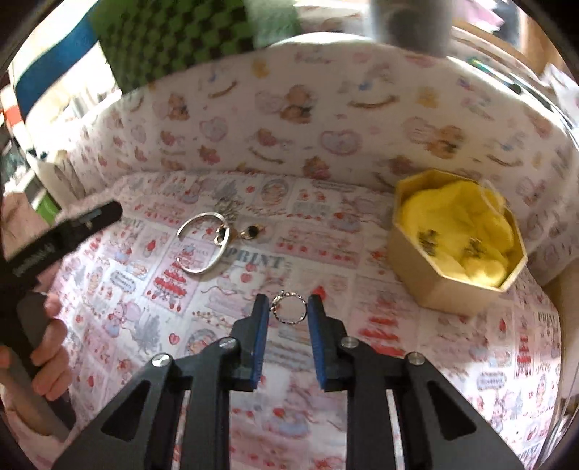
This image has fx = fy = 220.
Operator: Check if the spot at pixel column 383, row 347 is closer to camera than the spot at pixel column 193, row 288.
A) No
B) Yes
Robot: B) Yes
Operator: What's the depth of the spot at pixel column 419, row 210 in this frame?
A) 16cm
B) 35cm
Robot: A) 16cm
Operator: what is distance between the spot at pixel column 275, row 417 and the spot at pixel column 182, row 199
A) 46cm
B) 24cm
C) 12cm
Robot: B) 24cm
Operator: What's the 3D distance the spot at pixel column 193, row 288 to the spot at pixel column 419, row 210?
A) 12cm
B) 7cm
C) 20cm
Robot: C) 20cm
